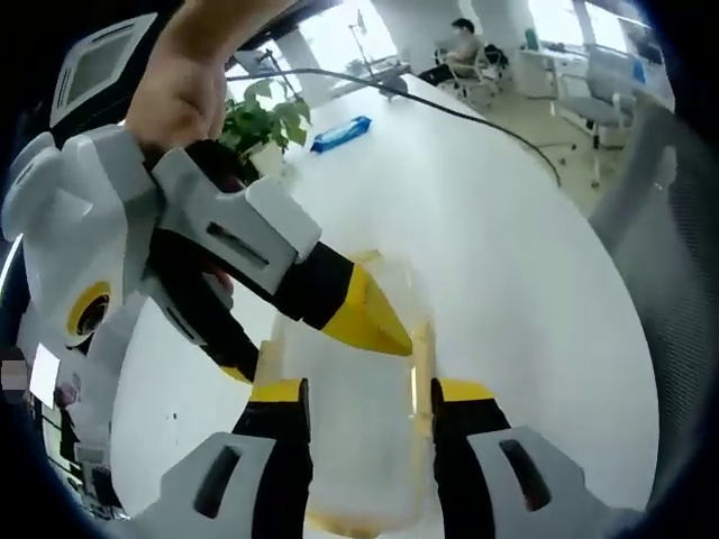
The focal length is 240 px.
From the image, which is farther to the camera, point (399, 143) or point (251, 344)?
point (399, 143)

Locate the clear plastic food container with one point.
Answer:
(360, 448)

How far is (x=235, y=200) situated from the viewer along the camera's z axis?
0.071 metres

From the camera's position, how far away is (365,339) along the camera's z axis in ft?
0.338

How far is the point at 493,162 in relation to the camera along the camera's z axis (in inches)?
11.71

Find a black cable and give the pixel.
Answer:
[464,116]

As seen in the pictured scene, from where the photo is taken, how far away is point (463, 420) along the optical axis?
0.213 ft

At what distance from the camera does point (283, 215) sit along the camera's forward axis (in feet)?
0.269

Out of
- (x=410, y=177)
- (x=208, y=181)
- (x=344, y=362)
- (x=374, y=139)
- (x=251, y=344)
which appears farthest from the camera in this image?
(x=374, y=139)

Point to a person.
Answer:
(461, 51)

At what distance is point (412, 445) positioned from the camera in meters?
0.140

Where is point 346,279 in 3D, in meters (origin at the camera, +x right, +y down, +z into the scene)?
(-0.008, 0.004, 0.096)

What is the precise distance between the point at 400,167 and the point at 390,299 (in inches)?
9.90

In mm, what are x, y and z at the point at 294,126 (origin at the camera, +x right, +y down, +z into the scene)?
(-199, -393, 552)

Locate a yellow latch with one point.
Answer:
(422,382)

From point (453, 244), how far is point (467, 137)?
0.272 m

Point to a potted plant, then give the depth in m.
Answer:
[270, 118], 0.458 m

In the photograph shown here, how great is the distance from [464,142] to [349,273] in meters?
0.395

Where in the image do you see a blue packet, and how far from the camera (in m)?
(339, 135), 0.569 m

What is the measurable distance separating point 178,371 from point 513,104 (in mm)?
3552

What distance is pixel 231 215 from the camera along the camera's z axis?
0.237 ft

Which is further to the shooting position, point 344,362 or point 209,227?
point 344,362

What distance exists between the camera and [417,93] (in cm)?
71.0
